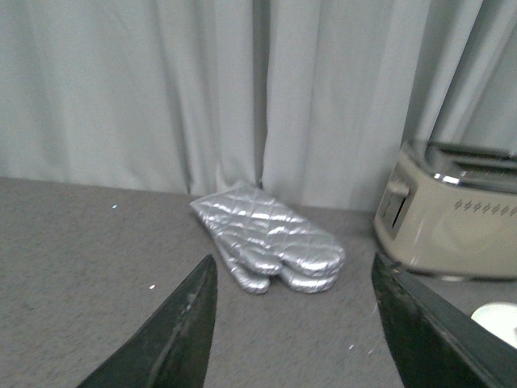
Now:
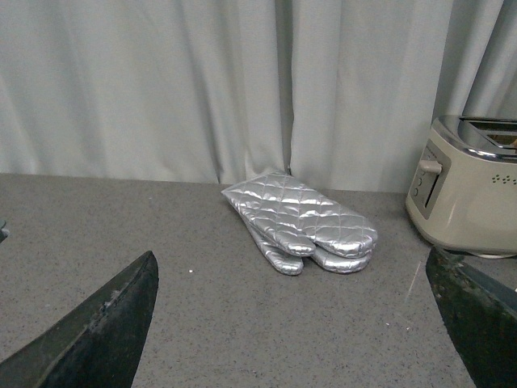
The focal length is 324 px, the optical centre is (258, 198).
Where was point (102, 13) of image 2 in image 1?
[71, 11]
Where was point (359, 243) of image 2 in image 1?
[326, 263]
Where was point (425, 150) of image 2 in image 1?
[393, 173]
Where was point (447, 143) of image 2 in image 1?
[415, 167]
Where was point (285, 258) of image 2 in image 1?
[251, 276]
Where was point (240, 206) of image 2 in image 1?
[208, 220]
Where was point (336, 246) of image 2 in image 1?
[303, 265]
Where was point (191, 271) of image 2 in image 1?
[152, 287]
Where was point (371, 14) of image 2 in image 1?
[347, 36]
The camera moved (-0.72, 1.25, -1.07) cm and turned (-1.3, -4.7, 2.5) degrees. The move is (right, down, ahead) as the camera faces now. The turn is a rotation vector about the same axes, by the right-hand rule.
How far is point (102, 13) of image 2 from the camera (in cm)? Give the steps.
Same point in image 1: (71, 11)
Lens distortion: small
Corrected for the turn = (71, 11) rotated by (1.3, 4.7, -2.5) degrees = (95, 17)
Parallax in x = 95 - 102 = -7 px, too small to triangulate
Depth by eye: about 54.3 cm
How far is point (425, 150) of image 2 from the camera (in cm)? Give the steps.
Same point in image 1: (393, 173)
Lens distortion: small
Corrected for the turn = (393, 173) rotated by (1.3, 4.7, -2.5) degrees = (424, 158)
Parallax in y = 158 - 150 = 8 px, too small to triangulate
Depth by eye: about 54.0 cm
